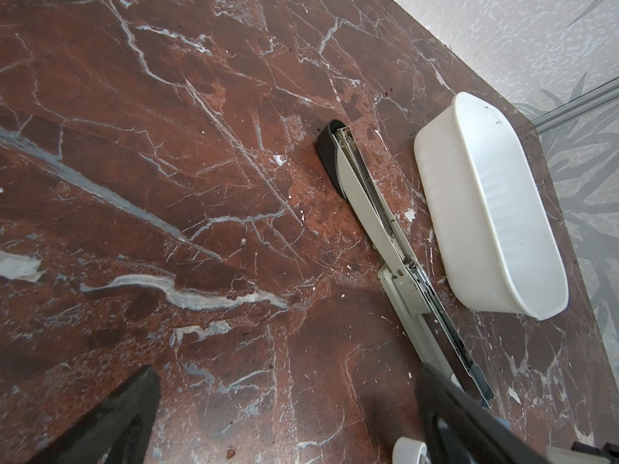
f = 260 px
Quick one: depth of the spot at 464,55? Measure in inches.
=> 23.1
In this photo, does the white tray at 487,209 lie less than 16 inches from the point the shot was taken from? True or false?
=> true
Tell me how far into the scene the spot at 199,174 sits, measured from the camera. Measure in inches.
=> 7.2
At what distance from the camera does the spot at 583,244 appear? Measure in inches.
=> 26.7
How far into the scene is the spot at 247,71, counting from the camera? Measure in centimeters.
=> 23.2
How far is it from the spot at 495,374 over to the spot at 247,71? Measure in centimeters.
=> 41.6
